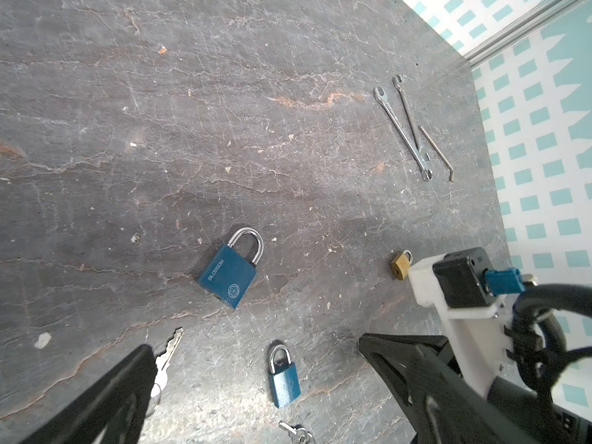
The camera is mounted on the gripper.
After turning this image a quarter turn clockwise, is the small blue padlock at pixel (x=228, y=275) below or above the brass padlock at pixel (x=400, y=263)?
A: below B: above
B
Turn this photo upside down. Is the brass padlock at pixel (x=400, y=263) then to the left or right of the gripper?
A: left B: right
A
